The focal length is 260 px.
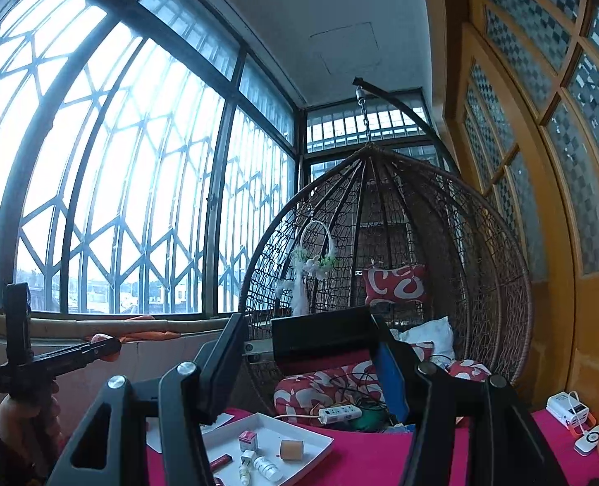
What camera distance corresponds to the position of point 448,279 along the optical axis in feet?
3.463

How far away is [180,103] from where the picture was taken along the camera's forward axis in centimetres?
101.8

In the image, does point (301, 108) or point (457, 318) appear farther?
point (301, 108)

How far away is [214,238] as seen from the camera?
1.091 metres

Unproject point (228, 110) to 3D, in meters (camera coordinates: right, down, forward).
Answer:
(-0.395, -0.735, 1.238)

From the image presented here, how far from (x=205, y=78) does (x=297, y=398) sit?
1526 mm

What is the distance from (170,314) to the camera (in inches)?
34.11

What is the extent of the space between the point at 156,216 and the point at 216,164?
0.404m

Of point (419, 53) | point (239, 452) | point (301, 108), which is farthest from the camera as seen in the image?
point (301, 108)

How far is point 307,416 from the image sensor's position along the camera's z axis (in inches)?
24.41

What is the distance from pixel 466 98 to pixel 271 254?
1.292m

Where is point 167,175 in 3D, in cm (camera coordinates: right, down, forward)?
(-57.8, -29.9, 98.1)

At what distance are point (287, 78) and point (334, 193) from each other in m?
1.401

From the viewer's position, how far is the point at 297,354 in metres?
0.090

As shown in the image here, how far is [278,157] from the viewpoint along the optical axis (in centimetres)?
186.9

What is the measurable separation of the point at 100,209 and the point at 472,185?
178.7 cm

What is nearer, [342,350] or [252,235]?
[342,350]

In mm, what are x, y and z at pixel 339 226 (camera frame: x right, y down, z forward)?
(180, -77, 1134)

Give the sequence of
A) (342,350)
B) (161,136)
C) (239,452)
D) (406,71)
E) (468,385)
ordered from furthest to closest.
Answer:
(406,71) > (161,136) > (239,452) > (342,350) > (468,385)

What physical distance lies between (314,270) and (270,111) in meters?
1.406

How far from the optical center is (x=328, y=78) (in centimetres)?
178.3

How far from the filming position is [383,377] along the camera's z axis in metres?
0.083

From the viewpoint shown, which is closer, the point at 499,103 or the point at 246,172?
the point at 499,103
